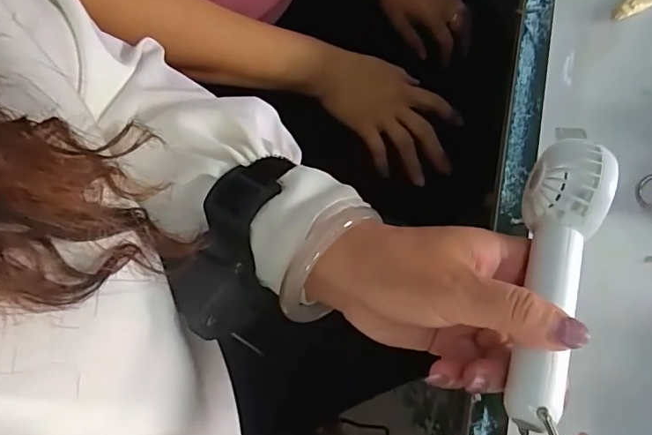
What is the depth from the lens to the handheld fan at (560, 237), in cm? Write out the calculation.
Edge pixels: (585, 138), (516, 424)
Actual size parallel to the image plane ≈ 14.1 cm
Apparent size = √((585 − 516)² + (424 − 138)²) = 294 px
Focal length ≈ 490 px
Depth = focal length × actual size / apparent size = 490 × 14.1 / 294 = 23.5 cm
